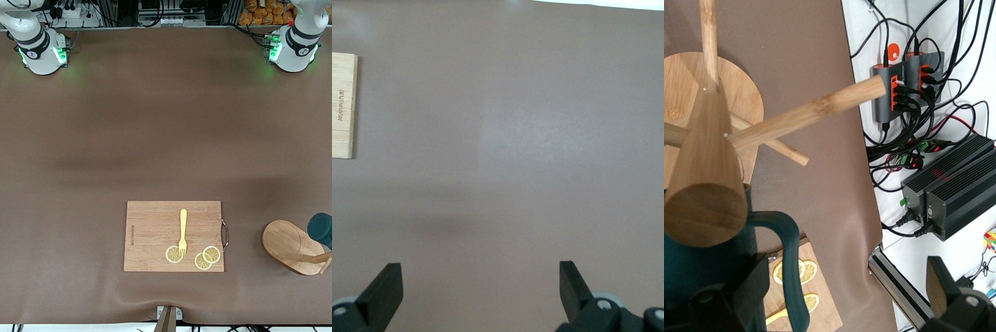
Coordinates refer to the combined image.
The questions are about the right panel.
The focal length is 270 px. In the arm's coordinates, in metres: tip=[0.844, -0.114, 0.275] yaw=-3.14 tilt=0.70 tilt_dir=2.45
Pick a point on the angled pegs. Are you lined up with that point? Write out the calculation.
Angled pegs: at (815, 114)
Where the gripper would land if lowered vertically: (747, 134)
Error right in the picture: about 0.004 m
Error up in the picture: about 0.088 m
Picture right, in the arm's axes = (cos(yaw), sin(yaw)) = (cos(-3.14), sin(-3.14)) = (-1.000, -0.002)
Picture up, in the arm's axes = (-sin(yaw), cos(yaw)) = (0.002, -1.000)
Move = error right * picture right + error up * picture up = 0.004 * (-1.000, -0.002) + 0.088 * (0.002, -1.000) = (-0.004, -0.088) m
New position = tip + move = (0.844, -0.114) + (-0.004, -0.088) = (0.840, -0.202) m
Distance to move = sqrt((-0.004)^2 + (-0.088)^2) = 0.088 m
Lined up (within 0.02 m)? 0.088 >= 0.02, so no
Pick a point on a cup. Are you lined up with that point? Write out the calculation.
Cup: at (676, 271)
Where the gripper would land if lowered vertically: (747, 134)
Error right in the picture: about -0.077 m
Error up in the picture: about 0.043 m (measured parallel to the ground, though from here the point appears below the landing spot)
Picture right, in the arm's axes = (cos(yaw), sin(yaw)) = (cos(-3.14), sin(-3.14)) = (-1.000, -0.002)
Picture up, in the arm's axes = (-sin(yaw), cos(yaw)) = (0.002, -1.000)
Move = error right * picture right + error up * picture up = -0.077 * (-1.000, -0.002) + 0.043 * (0.002, -1.000) = (0.077, -0.043) m
New position = tip + move = (0.844, -0.114) + (0.077, -0.043) = (0.921, -0.157) m
Distance to move = sqrt(0.077^2 + (-0.043)^2) = 0.088 m
Lined up (within 0.02 m)? 0.088 >= 0.02, so no
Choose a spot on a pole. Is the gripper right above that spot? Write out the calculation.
Pole: at (704, 179)
Where the gripper would land if lowered vertically: (747, 134)
Error right in the picture: about -0.056 m
Error up in the picture: about 0.079 m (measured parallel to the ground, though from here the point appears below the landing spot)
Picture right, in the arm's axes = (cos(yaw), sin(yaw)) = (cos(-3.14), sin(-3.14)) = (-1.000, -0.002)
Picture up, in the arm's axes = (-sin(yaw), cos(yaw)) = (0.002, -1.000)
Move = error right * picture right + error up * picture up = -0.056 * (-1.000, -0.002) + 0.079 * (0.002, -1.000) = (0.056, -0.079) m
New position = tip + move = (0.844, -0.114) + (0.056, -0.079) = (0.900, -0.193) m
Distance to move = sqrt(0.056^2 + (-0.079)^2) = 0.097 m
Lined up (within 0.02 m)? 0.097 >= 0.02, so no
